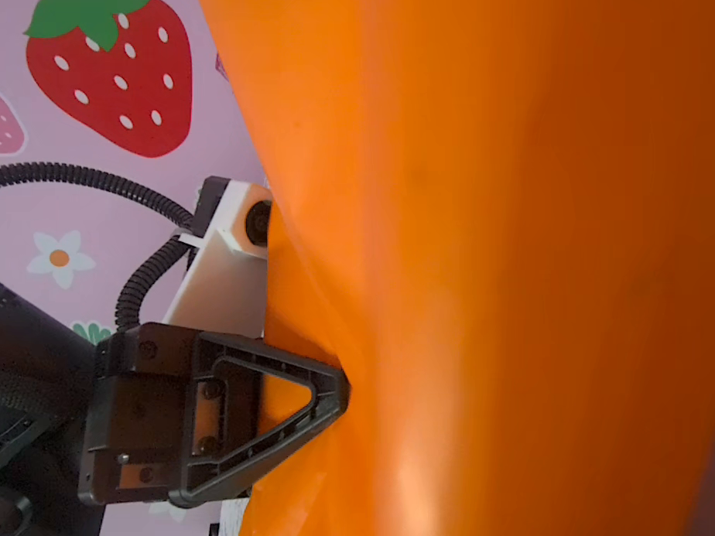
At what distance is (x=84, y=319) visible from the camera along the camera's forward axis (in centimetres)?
71.0

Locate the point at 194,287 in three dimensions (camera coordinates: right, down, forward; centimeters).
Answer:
(-7.2, 0.9, 26.5)

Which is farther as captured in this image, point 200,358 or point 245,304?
point 245,304

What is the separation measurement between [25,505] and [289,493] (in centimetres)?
16.8

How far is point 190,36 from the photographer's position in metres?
0.729

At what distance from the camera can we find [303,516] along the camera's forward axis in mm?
181

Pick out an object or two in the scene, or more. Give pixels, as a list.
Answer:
- paper (537, 252)

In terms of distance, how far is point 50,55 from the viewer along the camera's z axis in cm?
69.3

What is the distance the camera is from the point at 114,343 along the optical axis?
22.9cm

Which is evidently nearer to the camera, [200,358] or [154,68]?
[200,358]

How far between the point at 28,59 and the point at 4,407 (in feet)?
1.749

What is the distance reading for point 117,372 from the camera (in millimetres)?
226

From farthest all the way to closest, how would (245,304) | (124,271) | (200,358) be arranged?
(124,271) → (245,304) → (200,358)

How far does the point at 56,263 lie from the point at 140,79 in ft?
0.748

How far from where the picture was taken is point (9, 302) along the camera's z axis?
282mm

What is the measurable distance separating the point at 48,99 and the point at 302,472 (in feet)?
2.109

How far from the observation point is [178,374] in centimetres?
23.2

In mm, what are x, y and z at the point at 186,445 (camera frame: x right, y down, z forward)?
(-66, 68, 228)
